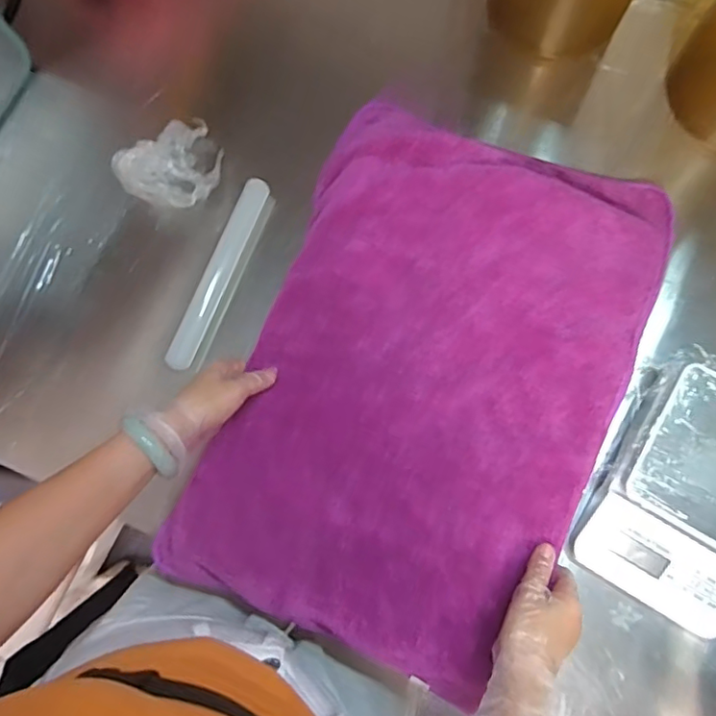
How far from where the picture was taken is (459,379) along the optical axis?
22.15 inches

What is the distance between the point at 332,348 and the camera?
0.573 meters

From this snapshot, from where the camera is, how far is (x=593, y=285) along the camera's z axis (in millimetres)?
578

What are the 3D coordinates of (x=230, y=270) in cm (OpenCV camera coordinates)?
(-13.9, -9.5, 62.7)

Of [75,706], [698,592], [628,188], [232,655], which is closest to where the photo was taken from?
[75,706]

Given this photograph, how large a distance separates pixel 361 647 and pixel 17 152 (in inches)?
27.54

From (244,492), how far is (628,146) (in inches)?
24.41

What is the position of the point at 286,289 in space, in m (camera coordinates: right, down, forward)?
(-0.073, -0.070, 0.589)

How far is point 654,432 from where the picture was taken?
1.758 feet

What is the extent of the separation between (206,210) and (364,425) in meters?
0.336

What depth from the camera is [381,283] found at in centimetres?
58.5

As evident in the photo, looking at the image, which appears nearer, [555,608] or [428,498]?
[555,608]

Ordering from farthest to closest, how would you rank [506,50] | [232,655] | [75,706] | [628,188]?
[506,50], [628,188], [232,655], [75,706]

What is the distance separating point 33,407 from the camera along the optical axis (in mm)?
642

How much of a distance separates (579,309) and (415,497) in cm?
25.1

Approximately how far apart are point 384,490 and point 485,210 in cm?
30.4

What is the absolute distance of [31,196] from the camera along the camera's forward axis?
0.748 metres

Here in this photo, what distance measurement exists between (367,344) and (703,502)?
0.348m

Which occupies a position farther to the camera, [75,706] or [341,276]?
[341,276]

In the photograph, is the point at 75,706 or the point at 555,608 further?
the point at 555,608

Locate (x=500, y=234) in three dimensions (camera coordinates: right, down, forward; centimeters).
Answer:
(14.8, -12.9, 58.7)

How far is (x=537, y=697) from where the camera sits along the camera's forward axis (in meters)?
0.438

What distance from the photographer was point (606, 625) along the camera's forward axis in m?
0.541
